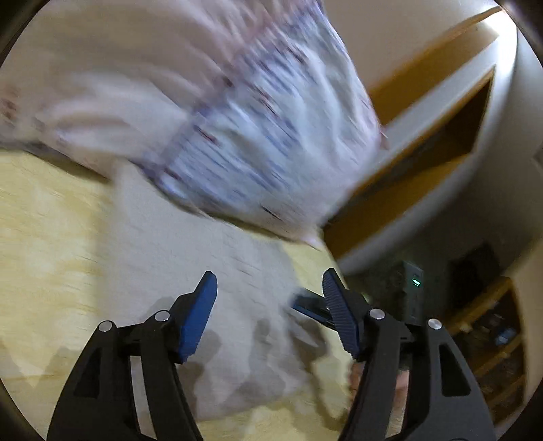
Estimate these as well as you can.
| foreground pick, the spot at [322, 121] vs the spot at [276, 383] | The spot at [276, 383] |
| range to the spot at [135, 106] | 163 millimeters |
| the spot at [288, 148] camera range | 299 millimeters |
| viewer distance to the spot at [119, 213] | 188 millimeters |
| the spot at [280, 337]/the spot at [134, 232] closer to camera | The spot at [134, 232] |
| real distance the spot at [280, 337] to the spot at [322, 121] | 336 millimeters |
